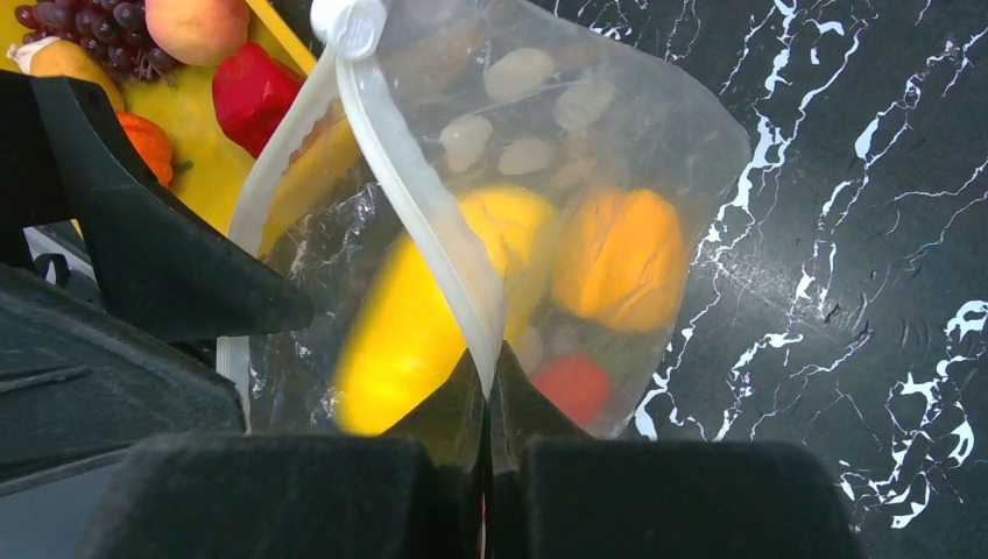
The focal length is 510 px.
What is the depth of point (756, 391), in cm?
33.4
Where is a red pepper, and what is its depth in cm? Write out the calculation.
Location: (254, 94)
Edges: (222, 132), (276, 59)
Size in pixels = √((276 - 222)² + (132 - 59)²) = 91 px
Actual size ≈ 6.7 cm
Distance = focal length × actual size / size in pixels = 510 × 6.7 / 91 = 37.5 cm
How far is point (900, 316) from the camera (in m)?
0.313
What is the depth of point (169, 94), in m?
0.465
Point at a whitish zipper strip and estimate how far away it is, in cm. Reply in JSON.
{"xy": [409, 198], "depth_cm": 11.7}
